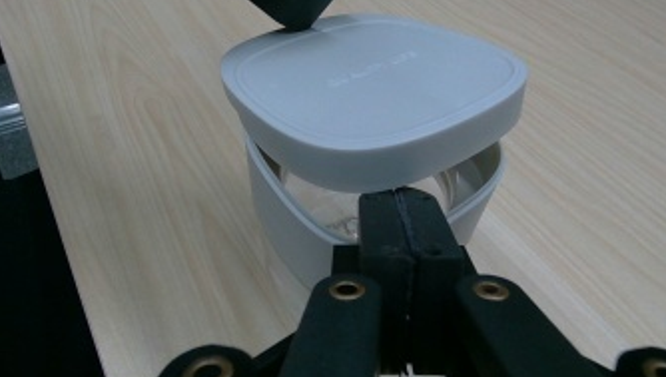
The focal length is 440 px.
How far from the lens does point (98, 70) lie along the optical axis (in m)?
0.312

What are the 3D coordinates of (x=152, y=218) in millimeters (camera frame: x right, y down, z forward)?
(-96, 16, 237)

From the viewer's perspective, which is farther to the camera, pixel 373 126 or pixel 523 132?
pixel 523 132

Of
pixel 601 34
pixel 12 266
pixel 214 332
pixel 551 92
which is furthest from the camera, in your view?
pixel 601 34

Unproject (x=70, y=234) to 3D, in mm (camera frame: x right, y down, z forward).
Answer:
(-135, 24, 229)

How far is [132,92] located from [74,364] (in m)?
0.172

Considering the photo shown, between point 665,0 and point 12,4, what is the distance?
0.598 metres

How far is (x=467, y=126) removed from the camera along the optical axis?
87 mm

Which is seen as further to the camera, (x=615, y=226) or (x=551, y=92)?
(x=551, y=92)

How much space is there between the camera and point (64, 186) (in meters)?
0.248

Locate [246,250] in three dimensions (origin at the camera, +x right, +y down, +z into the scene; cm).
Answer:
(-4.4, 3.2, 22.7)

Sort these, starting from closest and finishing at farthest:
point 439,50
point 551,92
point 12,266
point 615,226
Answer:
point 439,50 → point 615,226 → point 12,266 → point 551,92

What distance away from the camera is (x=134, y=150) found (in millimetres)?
267

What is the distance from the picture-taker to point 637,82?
335mm

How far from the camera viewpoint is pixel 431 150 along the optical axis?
86 mm

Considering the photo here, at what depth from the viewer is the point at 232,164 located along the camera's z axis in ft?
0.862

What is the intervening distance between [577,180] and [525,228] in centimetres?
5.9

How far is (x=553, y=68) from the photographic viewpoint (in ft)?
1.118

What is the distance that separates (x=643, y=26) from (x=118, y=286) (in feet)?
1.561

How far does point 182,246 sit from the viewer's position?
0.227m

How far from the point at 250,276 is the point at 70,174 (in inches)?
4.92

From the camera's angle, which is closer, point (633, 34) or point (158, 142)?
point (158, 142)

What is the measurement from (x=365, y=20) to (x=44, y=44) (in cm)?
28.8
